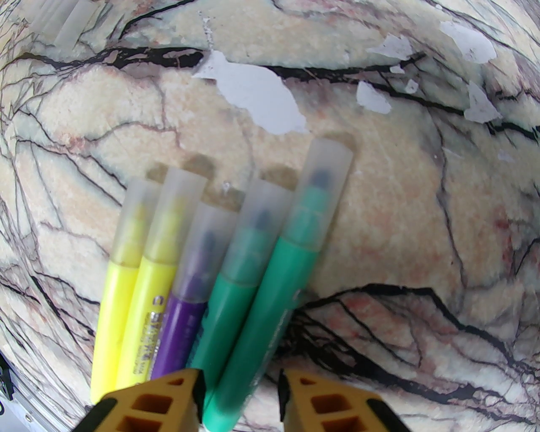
Measured across, the pen cap located at (327, 164) comes to 1.5 centimetres.
The real-world distance between the green marker located at (287, 273) and the pen cap located at (327, 164) is approximately 4.0 centimetres.
The z-distance from the camera to the green marker located at (287, 273) is 9.1 centimetres.
